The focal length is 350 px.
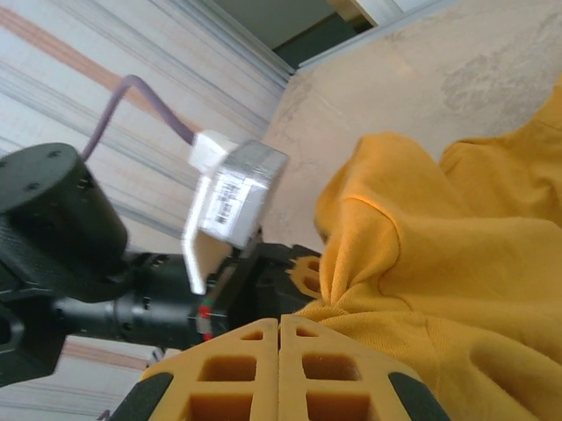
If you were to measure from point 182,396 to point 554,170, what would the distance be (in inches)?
12.97

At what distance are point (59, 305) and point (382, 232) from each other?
7.46 inches

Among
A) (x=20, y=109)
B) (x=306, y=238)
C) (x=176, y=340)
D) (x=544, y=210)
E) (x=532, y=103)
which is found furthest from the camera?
(x=20, y=109)

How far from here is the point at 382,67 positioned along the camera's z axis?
0.552 metres

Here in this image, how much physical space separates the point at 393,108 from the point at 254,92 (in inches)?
17.94

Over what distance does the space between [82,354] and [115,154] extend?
1.370ft

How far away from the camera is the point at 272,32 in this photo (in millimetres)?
3226

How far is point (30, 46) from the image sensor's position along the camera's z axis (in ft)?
2.040

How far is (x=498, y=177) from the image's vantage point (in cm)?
29.9

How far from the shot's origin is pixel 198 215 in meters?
0.161

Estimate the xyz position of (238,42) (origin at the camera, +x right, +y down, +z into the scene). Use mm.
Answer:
(-95, -389, 807)

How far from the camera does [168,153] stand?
0.765 m

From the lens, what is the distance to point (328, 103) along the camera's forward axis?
63.7 centimetres

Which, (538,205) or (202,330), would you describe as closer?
(202,330)

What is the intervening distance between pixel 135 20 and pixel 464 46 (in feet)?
2.045

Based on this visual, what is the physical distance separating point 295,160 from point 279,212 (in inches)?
4.17

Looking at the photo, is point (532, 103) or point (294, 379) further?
point (532, 103)

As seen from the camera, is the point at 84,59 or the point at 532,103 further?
the point at 84,59

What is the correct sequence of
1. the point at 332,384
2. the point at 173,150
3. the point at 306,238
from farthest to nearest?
1. the point at 173,150
2. the point at 306,238
3. the point at 332,384

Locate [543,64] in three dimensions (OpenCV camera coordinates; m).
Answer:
(0.261, -0.142, 0.339)

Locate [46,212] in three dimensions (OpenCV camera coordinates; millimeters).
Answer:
(-102, 2, 150)

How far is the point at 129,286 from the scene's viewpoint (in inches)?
7.61

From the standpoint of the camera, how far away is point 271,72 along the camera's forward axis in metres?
0.863
